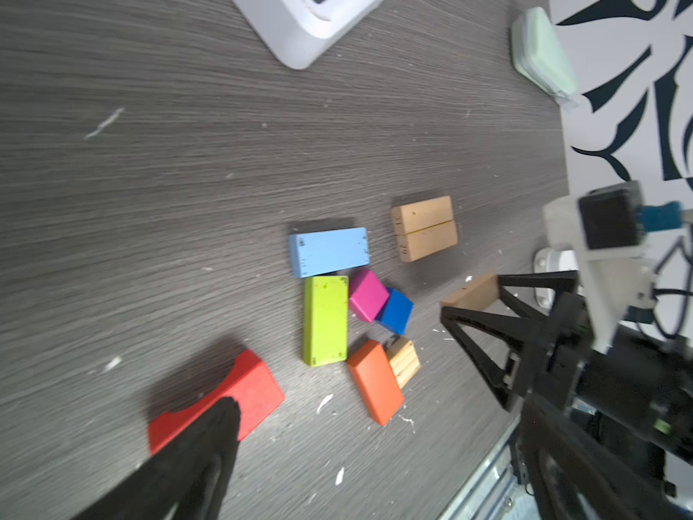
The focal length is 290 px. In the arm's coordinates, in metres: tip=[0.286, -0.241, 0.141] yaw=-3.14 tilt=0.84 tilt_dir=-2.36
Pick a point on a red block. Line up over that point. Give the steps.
Red block: at (249, 383)
Going straight down, the gripper lands at: (252, 344)
Offset right in the image ≈ -0.010 m
Offset up in the image ≈ -0.014 m
Image right, in the arm's axes = (cos(yaw), sin(yaw)) = (cos(-3.14), sin(-3.14)) = (-1.000, -0.002)
Image up, in the arm's axes = (-sin(yaw), cos(yaw)) = (0.002, -1.000)
Move = offset right × image right + offset up × image up = -0.010 × (-1.000, -0.002) + (-0.014) × (0.002, -1.000) = (0.010, 0.014) m
Goal = tip + move = (0.286, -0.241) + (0.010, 0.014) = (0.296, -0.227) m
Length of the move = √(0.010² + 0.014²) = 0.017 m
Lined up already (within 0.02 m)? 0.017 < 0.02, so yes
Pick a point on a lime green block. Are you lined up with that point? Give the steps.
Lime green block: at (324, 338)
Going straight down, the gripper lands at: (252, 344)
Offset right in the image ≈ 0.046 m
Offset up in the image ≈ 0.000 m
Image right, in the arm's axes = (cos(yaw), sin(yaw)) = (cos(-3.14), sin(-3.14)) = (-1.000, -0.002)
Image up, in the arm's axes = (-sin(yaw), cos(yaw)) = (0.002, -1.000)
Move = offset right × image right + offset up × image up = 0.046 × (-1.000, -0.002) + 0.000 × (0.002, -1.000) = (-0.046, 0.000) m
Goal = tip + move = (0.286, -0.241) + (-0.046, 0.000) = (0.240, -0.241) m
Length of the move = √((-0.046)² + 0.000²) = 0.046 m
Lined up (within 0.02 m)? 0.046 ≥ 0.02, so no
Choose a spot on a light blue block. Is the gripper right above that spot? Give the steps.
Light blue block: at (327, 251)
Going straight down, the gripper lands at: (252, 344)
Offset right in the image ≈ 0.046 m
Offset up in the image ≈ 0.059 m
Image right, in the arm's axes = (cos(yaw), sin(yaw)) = (cos(-3.14), sin(-3.14)) = (-1.000, -0.002)
Image up, in the arm's axes = (-sin(yaw), cos(yaw)) = (0.002, -1.000)
Move = offset right × image right + offset up × image up = 0.046 × (-1.000, -0.002) + 0.059 × (0.002, -1.000) = (-0.046, -0.059) m
Goal = tip + move = (0.286, -0.241) + (-0.046, -0.059) = (0.240, -0.300) m
Length of the move = √((-0.046)² + (-0.059)²) = 0.075 m
Lined up (within 0.02 m)? 0.075 ≥ 0.02, so no
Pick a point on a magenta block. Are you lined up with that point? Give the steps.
Magenta block: at (367, 291)
Going straight down, the gripper lands at: (252, 344)
Offset right in the image ≈ 0.085 m
Offset up in the image ≈ 0.031 m
Image right, in the arm's axes = (cos(yaw), sin(yaw)) = (cos(-3.14), sin(-3.14)) = (-1.000, -0.002)
Image up, in the arm's axes = (-sin(yaw), cos(yaw)) = (0.002, -1.000)
Move = offset right × image right + offset up × image up = 0.085 × (-1.000, -0.002) + 0.031 × (0.002, -1.000) = (-0.085, -0.031) m
Goal = tip + move = (0.286, -0.241) + (-0.085, -0.031) = (0.201, -0.272) m
Length of the move = √((-0.085)² + (-0.031)²) = 0.090 m
Lined up (within 0.02 m)? 0.090 ≥ 0.02, so no
